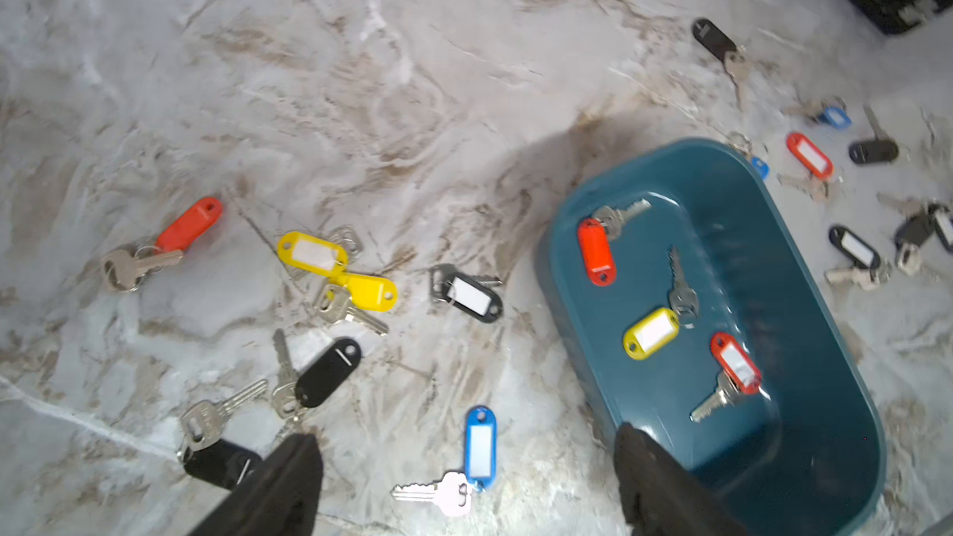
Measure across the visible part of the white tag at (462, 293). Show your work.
Real size ~ 3.2 cm
Endpoints: (449, 286), (488, 306)
Size in the image = sqrt((488 - 449)**2 + (306 - 286)**2) = 44 px
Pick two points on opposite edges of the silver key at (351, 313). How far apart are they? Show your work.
Real size ~ 5.3 cm
Endpoints: (318, 296), (387, 331)
Size in the image = sqrt((387 - 318)**2 + (331 - 296)**2) = 77 px
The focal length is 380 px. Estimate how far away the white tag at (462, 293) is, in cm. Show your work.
Depth = focal length * real size / size in the image = 380 * 3.2 / 44 = 27.6 cm
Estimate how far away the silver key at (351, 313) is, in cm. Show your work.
Depth = focal length * real size / size in the image = 380 * 5.3 / 77 = 26.2 cm
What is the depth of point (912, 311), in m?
0.339
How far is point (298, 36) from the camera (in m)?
0.295
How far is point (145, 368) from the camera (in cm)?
24.2
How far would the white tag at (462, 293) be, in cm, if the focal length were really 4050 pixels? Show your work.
Depth = focal length * real size / size in the image = 4050 * 3.2 / 44 = 294.5 cm
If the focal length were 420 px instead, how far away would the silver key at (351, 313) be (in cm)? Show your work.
Depth = focal length * real size / size in the image = 420 * 5.3 / 77 = 28.9 cm
